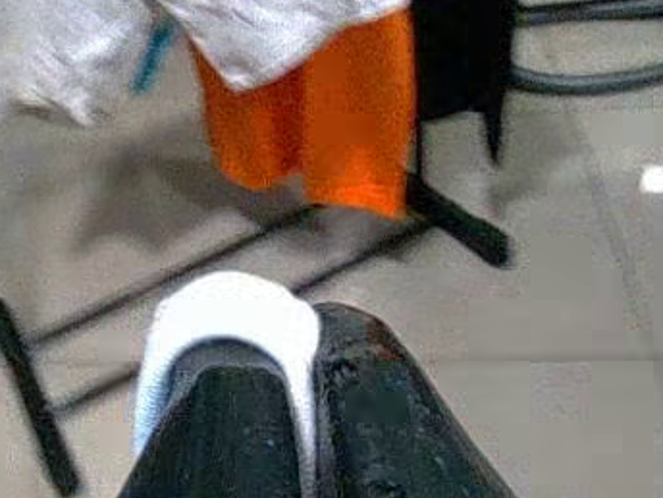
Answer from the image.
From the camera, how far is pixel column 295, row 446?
It's 70 mm away.
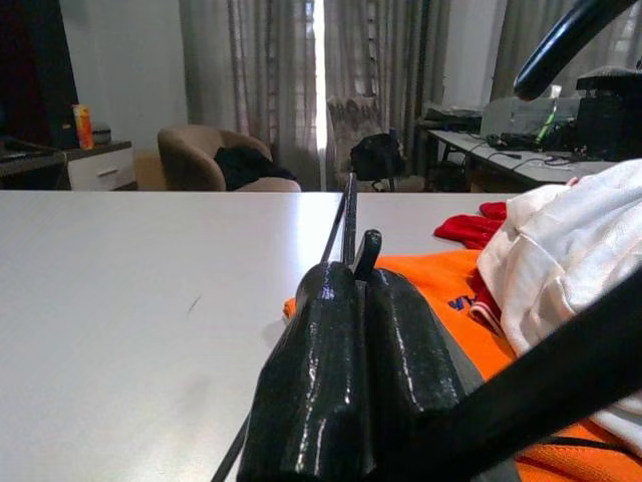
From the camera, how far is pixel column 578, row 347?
It's 66 mm away.
